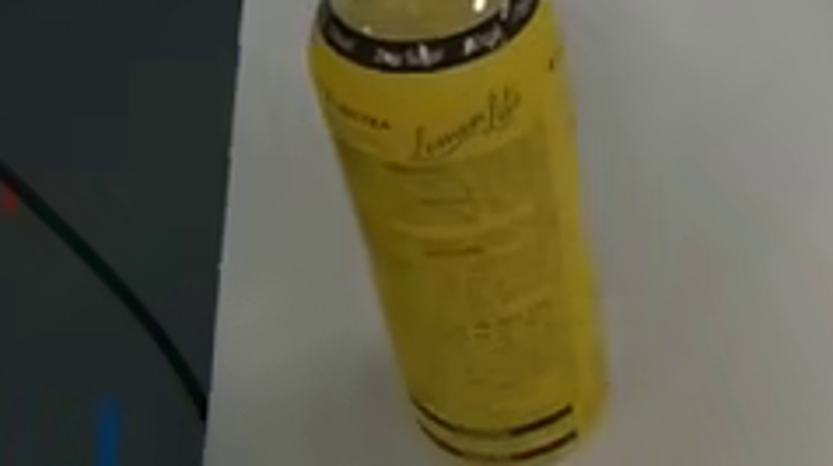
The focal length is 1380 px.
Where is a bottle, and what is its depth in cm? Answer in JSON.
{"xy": [446, 96], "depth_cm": 32.0}
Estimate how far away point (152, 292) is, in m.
1.51
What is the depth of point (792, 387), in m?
0.45
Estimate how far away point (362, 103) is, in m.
0.32
